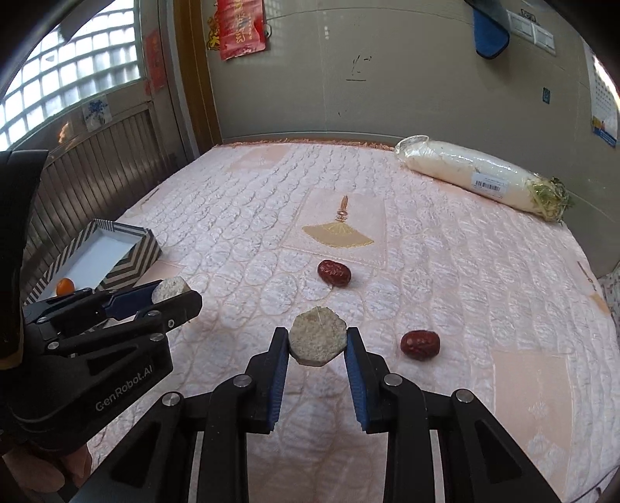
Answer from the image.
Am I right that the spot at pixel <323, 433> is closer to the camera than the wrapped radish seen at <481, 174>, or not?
yes
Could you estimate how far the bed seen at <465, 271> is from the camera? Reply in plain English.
The bed seen at <465, 271> appears at a camera distance of 0.199 metres.
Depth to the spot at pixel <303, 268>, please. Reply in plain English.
The range from the camera to the spot at pixel <303, 268> is 0.217 metres.
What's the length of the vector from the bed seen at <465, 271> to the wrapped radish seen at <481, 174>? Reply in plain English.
The distance from the bed seen at <465, 271> to the wrapped radish seen at <481, 174> is 0.192 metres.
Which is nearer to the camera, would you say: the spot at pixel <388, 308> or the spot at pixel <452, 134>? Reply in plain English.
Comparing how far the spot at pixel <388, 308> and the spot at pixel <452, 134> are from the camera, the nearer is the spot at pixel <388, 308>.
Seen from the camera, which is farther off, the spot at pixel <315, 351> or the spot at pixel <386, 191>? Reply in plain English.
Of the spot at pixel <315, 351> and the spot at pixel <386, 191>, the one sitting further away is the spot at pixel <386, 191>.
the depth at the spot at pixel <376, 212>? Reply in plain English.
The picture puts the spot at pixel <376, 212> at a depth of 0.274 metres.
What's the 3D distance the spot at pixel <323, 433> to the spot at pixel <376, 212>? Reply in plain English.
Between the spot at pixel <323, 433> and the spot at pixel <376, 212>, the distance is 0.241 metres.
